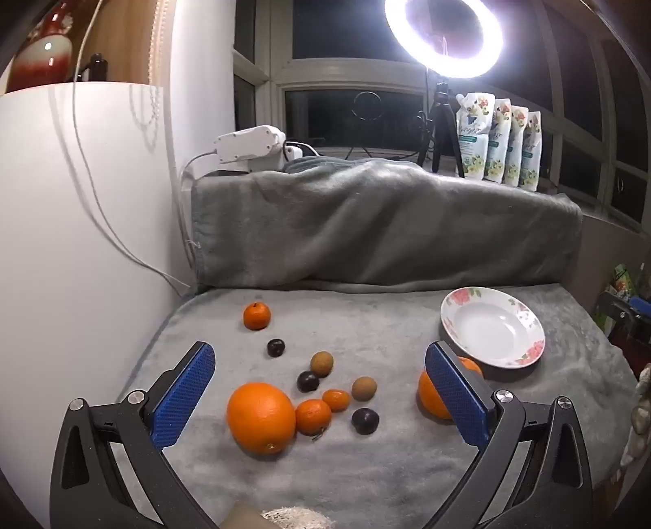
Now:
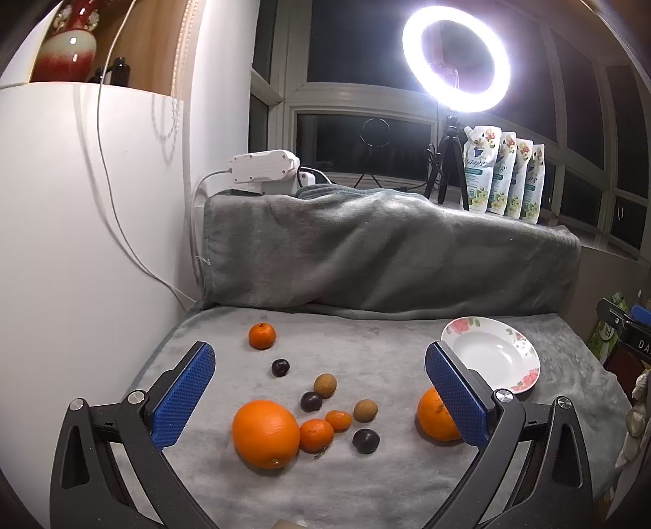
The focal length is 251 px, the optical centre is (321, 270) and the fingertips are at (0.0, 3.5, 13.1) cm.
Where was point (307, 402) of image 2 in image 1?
[303, 382]
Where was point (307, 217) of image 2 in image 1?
[295, 191]
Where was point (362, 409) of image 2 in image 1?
[360, 388]
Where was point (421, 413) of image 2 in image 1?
[423, 390]
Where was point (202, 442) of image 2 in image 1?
[199, 429]
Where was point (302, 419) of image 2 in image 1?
[299, 400]
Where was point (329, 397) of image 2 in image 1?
[326, 376]
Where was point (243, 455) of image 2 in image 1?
[239, 440]
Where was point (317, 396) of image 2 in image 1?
[314, 375]
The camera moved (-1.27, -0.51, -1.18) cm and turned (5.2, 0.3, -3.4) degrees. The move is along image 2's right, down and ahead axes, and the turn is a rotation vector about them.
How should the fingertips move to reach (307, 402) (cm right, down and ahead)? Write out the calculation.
In image 1: (303, 382)
Lens distortion: large, but it mostly cancels out here
With the camera's turn undone = (303, 382) rotated by (-5.2, -0.3, 3.4) degrees = (293, 409)
Disparity in x = 293 − 307 = -14 px
Pixels from centre = 293 − 321 = -28 px
Depth = (focal length × move right − pixels from centre × move ahead) ÷ disparity = (251 × (-1.27) − (-28) × (-1.18)) ÷ (-14) = (-318.77 − 33.04) ÷ (-14) = -351.81 ÷ (-14) = 25.1 cm
Right of the camera ≈ -1.5 cm
Down from the camera ≈ 14.7 cm
Offset = (right, down, depth) − fingertips = (-1.5, 14.7, 25.1) − (0.0, 3.5, 13.1) = (-1.5, 11.2, 12.0) cm
Between the fingers? no
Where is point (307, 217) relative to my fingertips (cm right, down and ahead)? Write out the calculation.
In image 1: (295, 191)
Lens distortion: small
With the camera's turn undone = (295, 191) rotated by (-5.2, -0.3, 3.4) degrees = (298, 214)
Disparity in x = 298 − 307 = -9 px, too small to triangulate
Depth ≈ 37.1 cm
Right of the camera ≈ -2.0 cm
Down from the camera ≈ -8.0 cm
Offset = (right, down, depth) − fingertips = (-2.0, -8.0, 37.1) − (0.0, 3.5, 13.1) = (-2.0, -11.5, 24.0) cm
Between the fingers? no
